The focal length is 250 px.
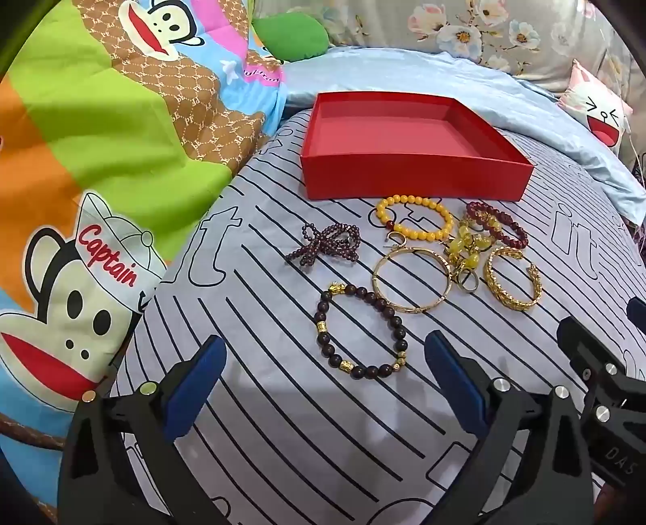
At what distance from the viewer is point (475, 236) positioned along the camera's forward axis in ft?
0.603

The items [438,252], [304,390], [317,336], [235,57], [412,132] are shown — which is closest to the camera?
[304,390]

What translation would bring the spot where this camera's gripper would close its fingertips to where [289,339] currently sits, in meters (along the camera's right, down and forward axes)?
(-0.022, 0.016, 0.028)

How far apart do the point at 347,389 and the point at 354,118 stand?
1.312 feet

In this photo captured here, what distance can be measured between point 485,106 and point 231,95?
1.611 feet

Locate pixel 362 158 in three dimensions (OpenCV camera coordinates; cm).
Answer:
(3.5, -9.3, 20.6)

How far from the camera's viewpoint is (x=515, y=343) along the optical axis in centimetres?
13.3

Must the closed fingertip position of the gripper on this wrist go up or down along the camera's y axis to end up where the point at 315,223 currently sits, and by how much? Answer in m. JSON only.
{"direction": "up", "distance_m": 0.069}

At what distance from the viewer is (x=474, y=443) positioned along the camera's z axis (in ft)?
0.329

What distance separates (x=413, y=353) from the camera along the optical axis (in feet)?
0.472

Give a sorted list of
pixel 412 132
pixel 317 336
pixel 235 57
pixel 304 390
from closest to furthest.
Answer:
pixel 304 390 < pixel 317 336 < pixel 412 132 < pixel 235 57

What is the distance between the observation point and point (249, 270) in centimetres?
19.5

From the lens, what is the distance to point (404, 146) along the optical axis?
299mm

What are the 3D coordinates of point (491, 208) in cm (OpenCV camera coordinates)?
(17.1, -5.6, 20.7)

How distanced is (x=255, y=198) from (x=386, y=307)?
174 mm

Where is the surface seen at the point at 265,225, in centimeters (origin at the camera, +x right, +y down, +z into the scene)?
(-5.4, -3.4, 22.4)

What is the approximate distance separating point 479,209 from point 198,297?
0.272 meters

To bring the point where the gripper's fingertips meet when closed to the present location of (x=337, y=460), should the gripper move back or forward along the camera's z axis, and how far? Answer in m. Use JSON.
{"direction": "back", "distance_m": 0.023}

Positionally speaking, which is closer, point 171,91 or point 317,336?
point 317,336

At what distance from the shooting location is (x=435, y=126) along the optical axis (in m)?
0.342

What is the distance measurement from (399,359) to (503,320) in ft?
0.291

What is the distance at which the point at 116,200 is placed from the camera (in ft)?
0.605

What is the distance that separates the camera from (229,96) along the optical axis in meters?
0.351

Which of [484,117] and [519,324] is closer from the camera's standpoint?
[519,324]

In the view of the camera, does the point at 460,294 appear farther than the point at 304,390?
Yes

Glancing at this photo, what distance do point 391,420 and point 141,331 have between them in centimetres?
20.3

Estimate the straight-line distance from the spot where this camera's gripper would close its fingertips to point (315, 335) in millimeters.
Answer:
32
